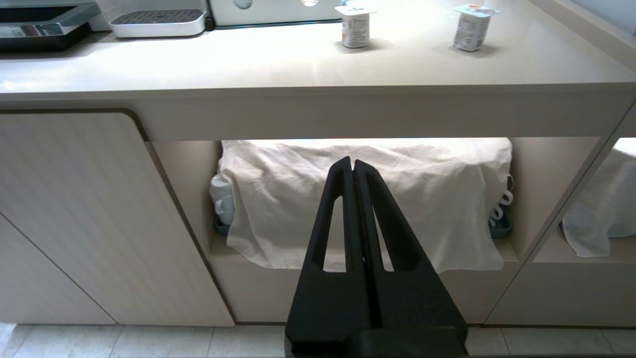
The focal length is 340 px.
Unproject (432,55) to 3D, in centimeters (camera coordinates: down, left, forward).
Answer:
(-21.9, -20.2, 59.3)

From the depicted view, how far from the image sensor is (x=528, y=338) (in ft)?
3.518

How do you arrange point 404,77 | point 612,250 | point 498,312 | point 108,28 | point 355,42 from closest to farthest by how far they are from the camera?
point 404,77, point 355,42, point 108,28, point 612,250, point 498,312

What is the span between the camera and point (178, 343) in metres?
1.132

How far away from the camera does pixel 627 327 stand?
1071 millimetres

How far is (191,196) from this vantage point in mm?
787

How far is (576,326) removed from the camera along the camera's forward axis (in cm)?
107.7

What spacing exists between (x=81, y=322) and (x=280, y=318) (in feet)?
2.287

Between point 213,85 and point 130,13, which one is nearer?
point 213,85

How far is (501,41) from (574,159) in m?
0.269

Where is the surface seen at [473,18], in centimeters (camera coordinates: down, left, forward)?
(-27.1, -26.3, 56.4)

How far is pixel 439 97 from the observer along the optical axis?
0.524 meters

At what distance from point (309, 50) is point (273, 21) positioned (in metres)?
0.174

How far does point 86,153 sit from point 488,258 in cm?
92.2

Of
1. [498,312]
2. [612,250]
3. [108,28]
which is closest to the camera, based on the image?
[108,28]

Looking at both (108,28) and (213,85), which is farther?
(108,28)

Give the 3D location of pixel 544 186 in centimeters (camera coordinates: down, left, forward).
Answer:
(1.7, -50.7, 73.7)

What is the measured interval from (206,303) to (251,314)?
0.154 metres

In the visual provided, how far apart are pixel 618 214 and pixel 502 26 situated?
1.847ft

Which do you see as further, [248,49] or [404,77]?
[248,49]

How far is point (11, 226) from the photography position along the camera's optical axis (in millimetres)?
795

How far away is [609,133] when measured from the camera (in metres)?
0.570

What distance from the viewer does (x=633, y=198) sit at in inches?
31.14
